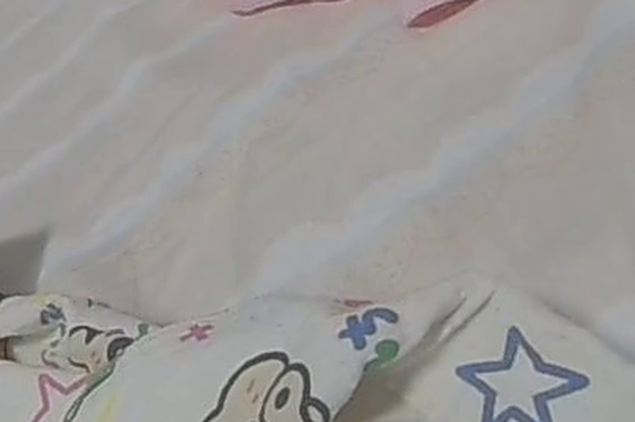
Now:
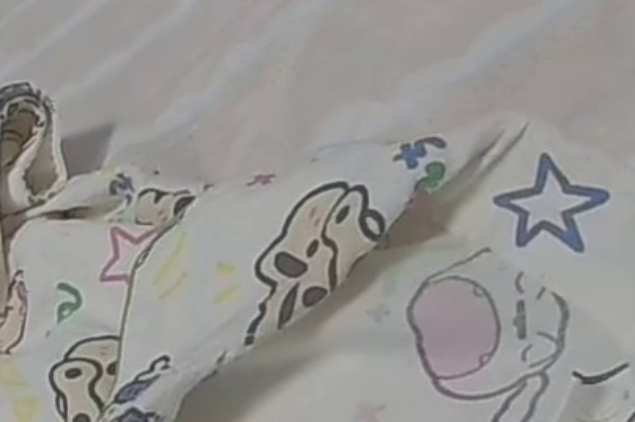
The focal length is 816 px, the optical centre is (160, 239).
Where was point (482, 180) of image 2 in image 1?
[443, 350]
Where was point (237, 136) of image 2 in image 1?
[177, 256]
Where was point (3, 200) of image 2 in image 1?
out of view
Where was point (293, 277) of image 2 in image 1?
out of view
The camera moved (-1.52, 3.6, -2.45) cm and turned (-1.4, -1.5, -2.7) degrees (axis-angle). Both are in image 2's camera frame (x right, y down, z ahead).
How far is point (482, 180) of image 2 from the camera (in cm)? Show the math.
Match in image 1: (443, 350)
Lens distortion: too large to triangulate
Depth ≈ 19.1 cm
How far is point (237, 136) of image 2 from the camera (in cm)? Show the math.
Match in image 1: (177, 256)
Lens distortion: small
Without the rotation = (177, 256) rotated by (1.4, 1.5, 2.7) degrees = (198, 237)
Parallax in y = 237 - 136 = 101 px
Pixels from centre = 237 - 239 = -2 px
Depth = (focal length × move down - pixels from centre × move ahead) / parallax = (816 × 3.6 - (-2) × (-2.45)) / 101 = (2937.6 - 4.9) / 101 = 2932.7 / 101 = 29.0 cm
